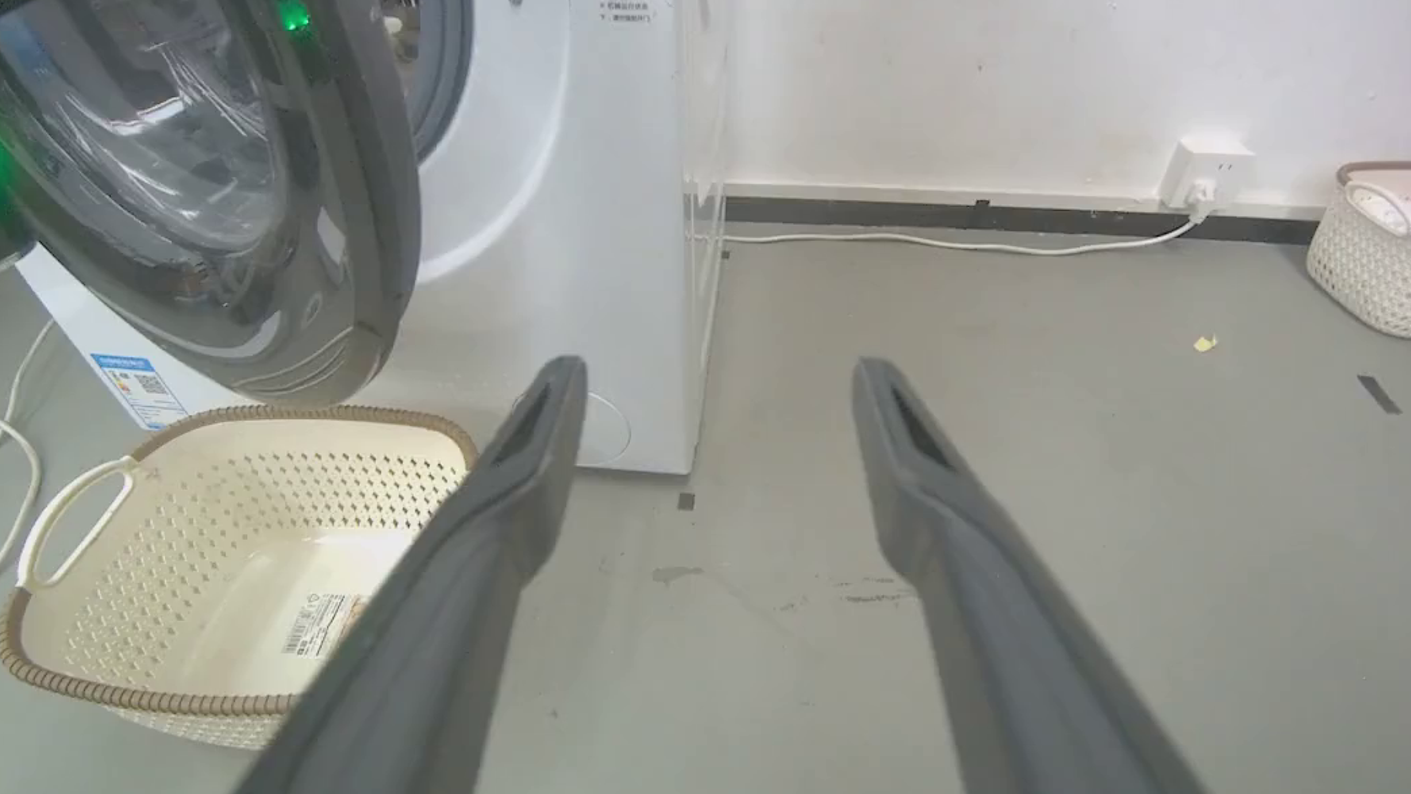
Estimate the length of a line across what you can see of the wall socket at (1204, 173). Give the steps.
Real size: about 12.1 cm
Edge pixels: (1165, 173), (1254, 173)
Size in the image = 1254 - 1165 = 89 px
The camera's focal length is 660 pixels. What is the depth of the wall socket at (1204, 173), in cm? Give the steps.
Depth = focal length * real size / size in the image = 660 * 12.1 / 89 = 89.7 cm
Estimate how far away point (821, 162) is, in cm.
101.0
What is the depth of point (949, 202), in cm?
101.4
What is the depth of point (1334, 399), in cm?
75.7
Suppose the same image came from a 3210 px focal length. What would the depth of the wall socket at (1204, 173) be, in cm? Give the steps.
Depth = focal length * real size / size in the image = 3210 * 12.1 / 89 = 436.4 cm
